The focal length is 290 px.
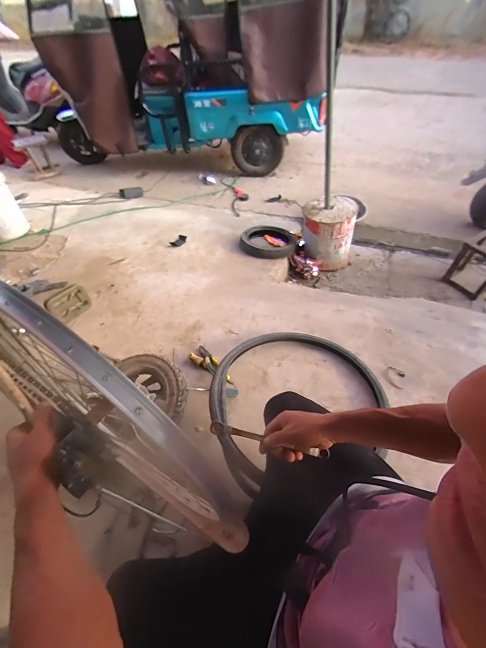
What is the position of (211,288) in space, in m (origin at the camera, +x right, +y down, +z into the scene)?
(-0.160, -0.179, 1.489)

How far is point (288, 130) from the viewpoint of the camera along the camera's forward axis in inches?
97.39

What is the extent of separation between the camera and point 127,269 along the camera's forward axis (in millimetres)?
1625

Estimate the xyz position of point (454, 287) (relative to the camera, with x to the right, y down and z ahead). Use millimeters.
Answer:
(1272, -220, 1759)

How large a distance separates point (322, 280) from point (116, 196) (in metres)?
1.930

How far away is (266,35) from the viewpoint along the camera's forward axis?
6.084 ft

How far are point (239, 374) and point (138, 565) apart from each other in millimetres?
629

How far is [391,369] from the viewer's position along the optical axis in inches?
42.55

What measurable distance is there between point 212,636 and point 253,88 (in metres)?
2.997

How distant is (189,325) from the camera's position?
1.258 metres

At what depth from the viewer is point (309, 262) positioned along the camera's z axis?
1786 mm

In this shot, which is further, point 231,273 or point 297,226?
point 297,226

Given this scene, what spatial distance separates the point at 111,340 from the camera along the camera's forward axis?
126.3 cm

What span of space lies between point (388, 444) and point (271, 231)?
1.653 meters

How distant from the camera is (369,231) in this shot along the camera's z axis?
2066 mm

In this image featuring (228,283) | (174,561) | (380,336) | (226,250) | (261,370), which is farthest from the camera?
(226,250)

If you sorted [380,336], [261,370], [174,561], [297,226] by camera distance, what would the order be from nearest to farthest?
[174,561], [261,370], [380,336], [297,226]

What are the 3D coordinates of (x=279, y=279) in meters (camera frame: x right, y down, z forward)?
(0.200, -0.243, 1.598)

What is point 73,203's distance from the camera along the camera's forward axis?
2.388 m

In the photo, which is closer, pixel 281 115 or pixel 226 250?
pixel 226 250

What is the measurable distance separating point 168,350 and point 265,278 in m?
0.662

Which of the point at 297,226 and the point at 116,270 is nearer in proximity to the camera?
the point at 116,270

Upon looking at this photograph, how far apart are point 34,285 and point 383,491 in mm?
1724
